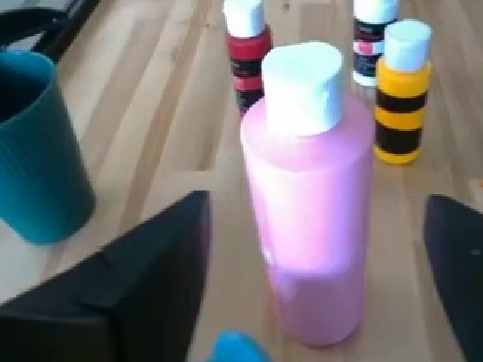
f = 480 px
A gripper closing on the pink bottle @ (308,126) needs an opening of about 4.6 cm.
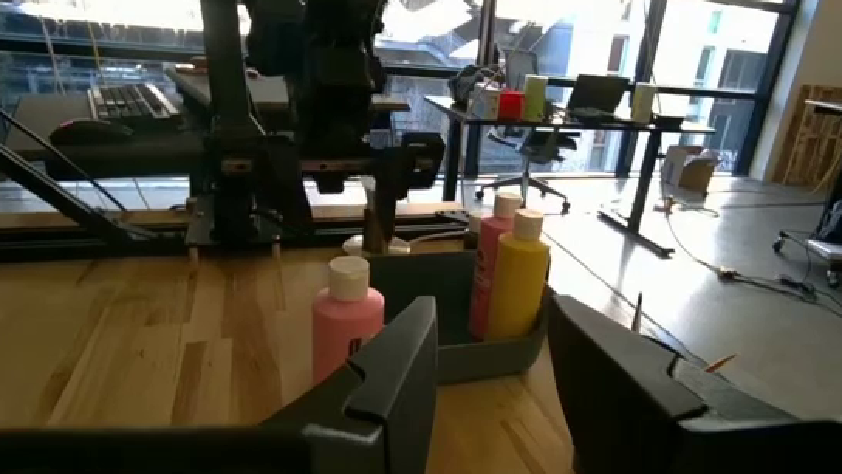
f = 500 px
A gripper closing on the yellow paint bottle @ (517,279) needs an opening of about 5.1 cm.
